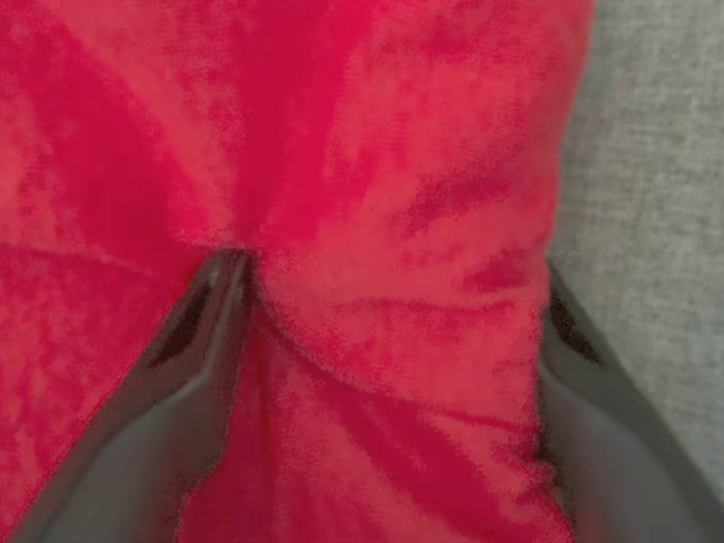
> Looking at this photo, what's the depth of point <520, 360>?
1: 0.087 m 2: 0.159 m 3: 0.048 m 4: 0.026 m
1
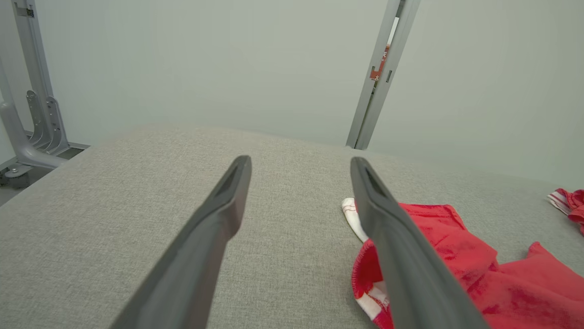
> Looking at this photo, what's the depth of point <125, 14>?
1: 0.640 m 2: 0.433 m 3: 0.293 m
1
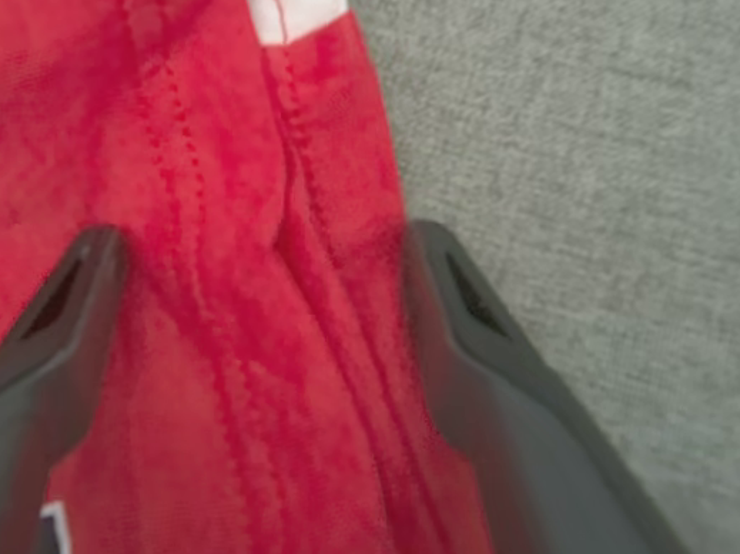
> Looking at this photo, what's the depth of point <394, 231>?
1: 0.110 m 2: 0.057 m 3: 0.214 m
1
